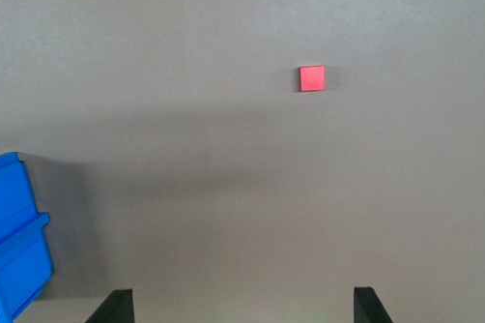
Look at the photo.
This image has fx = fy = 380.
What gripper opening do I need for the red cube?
0.039 m
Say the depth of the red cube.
0.557 m
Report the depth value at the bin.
0.553 m
